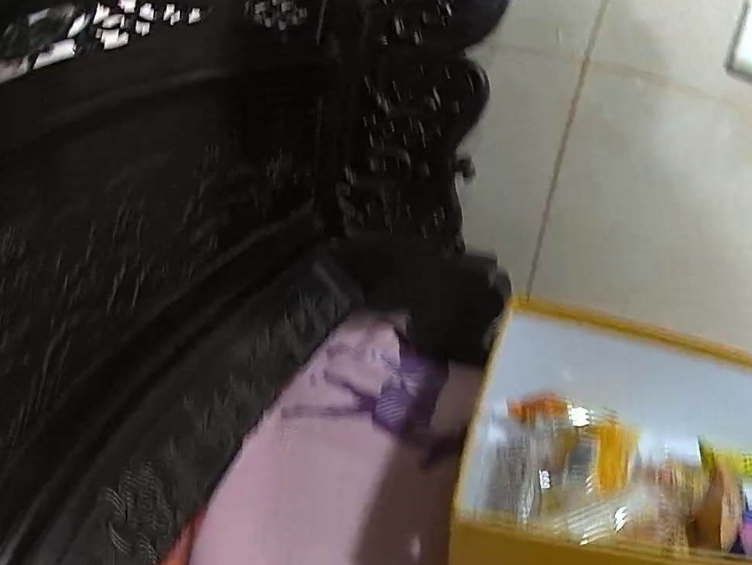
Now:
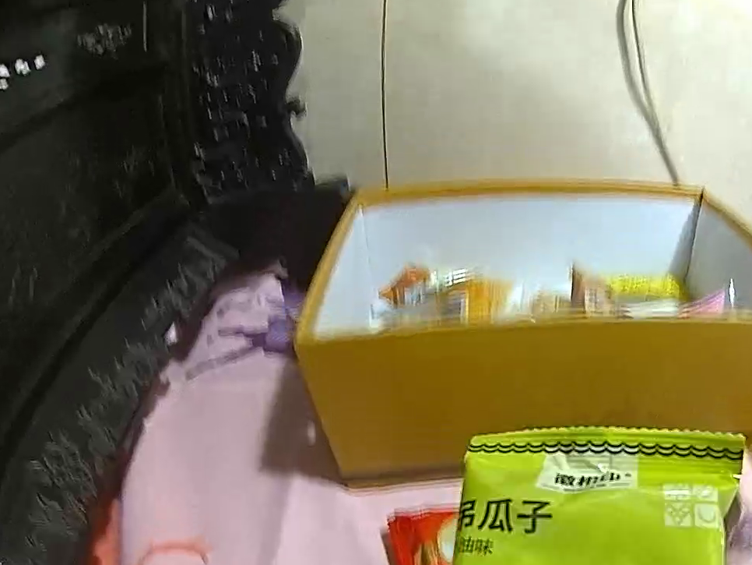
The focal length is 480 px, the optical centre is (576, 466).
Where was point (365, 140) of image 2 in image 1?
[523, 220]
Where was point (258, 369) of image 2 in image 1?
[364, 442]
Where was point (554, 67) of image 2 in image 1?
[732, 206]
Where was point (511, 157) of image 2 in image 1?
[663, 285]
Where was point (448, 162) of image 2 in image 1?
[601, 271]
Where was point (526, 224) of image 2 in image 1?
[670, 379]
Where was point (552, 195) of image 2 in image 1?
[704, 358]
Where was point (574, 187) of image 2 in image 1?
[727, 356]
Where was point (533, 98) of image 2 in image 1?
[702, 232]
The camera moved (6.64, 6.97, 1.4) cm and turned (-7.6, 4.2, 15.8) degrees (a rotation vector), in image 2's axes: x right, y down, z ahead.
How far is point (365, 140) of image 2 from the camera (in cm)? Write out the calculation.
Same point in image 1: (523, 220)
Lens distortion: too large to triangulate
Depth by eye ≈ 39.4 cm
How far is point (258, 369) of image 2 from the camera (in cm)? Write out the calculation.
Same point in image 1: (364, 442)
Lens distortion: too large to triangulate
Depth by eye ≈ 34.7 cm
